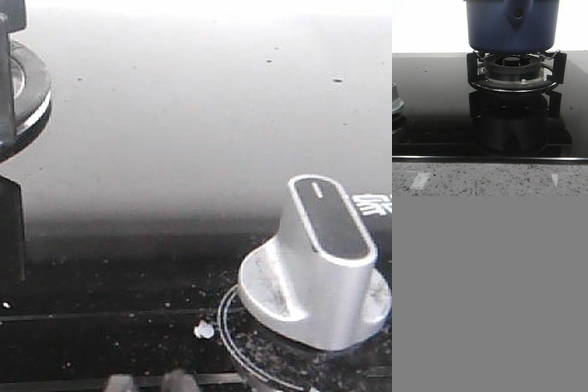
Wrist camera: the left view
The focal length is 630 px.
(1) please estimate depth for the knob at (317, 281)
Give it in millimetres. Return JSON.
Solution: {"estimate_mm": 168}
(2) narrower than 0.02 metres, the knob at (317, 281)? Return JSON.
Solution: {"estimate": false}
